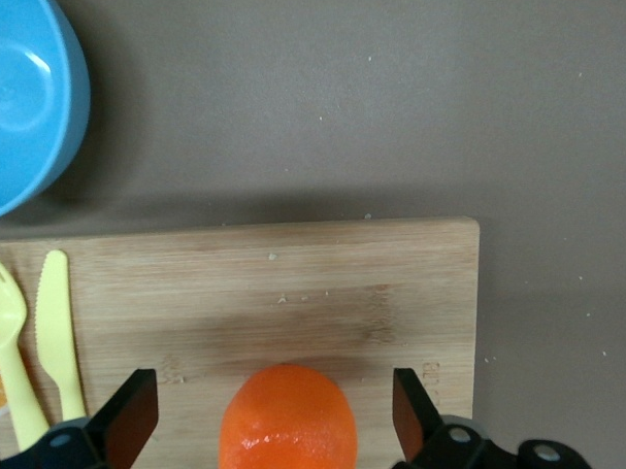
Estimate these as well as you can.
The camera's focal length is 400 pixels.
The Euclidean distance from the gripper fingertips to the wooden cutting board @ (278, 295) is 7 cm.
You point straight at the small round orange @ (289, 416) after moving 0 cm right and 3 cm down.
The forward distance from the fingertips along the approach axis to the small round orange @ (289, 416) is 2 cm.
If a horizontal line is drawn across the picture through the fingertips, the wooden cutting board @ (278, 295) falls above it.
